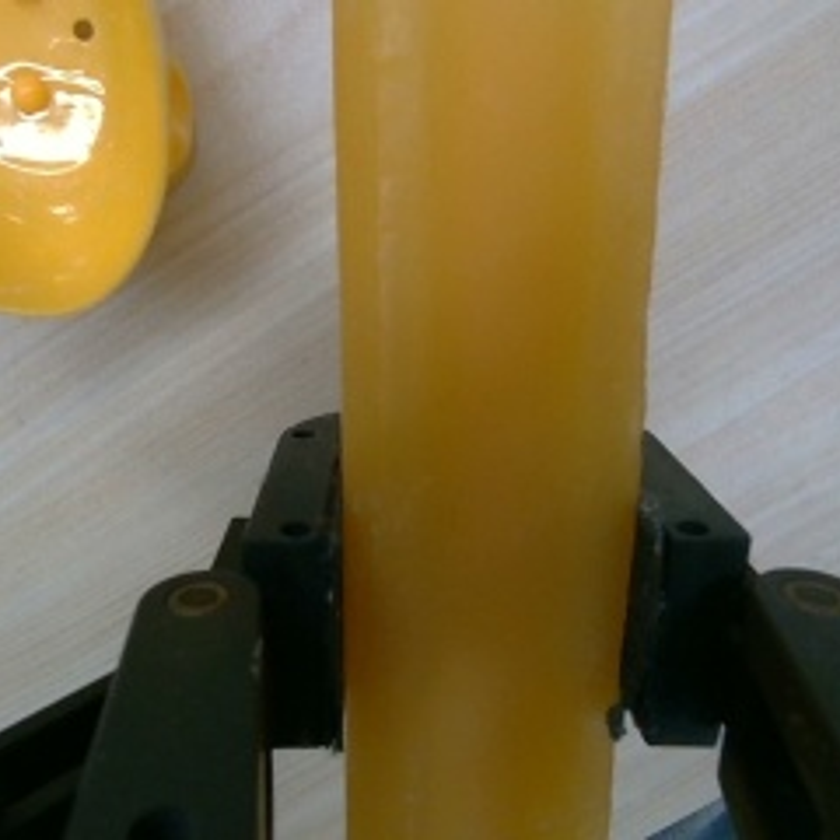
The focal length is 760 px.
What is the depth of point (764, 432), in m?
0.210
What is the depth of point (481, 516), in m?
0.075
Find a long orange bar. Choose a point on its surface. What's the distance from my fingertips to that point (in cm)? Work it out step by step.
Where the fingertips would meet: at (468, 463), depth ≈ 11.2 cm
Long orange bar: at (498, 92), depth ≈ 6.7 cm
Forward = object depth - fingertip depth = 6.7 - 11.2 = -4.5 cm
Right of the fingertips ≈ -0.2 cm
Down from the fingertips ≈ -3.6 cm
Distance = √(forward² + right² + down²) = √((-4.5)² + (-0.2)² + (-3.6)²) = 5.8 cm
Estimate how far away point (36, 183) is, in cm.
15.6
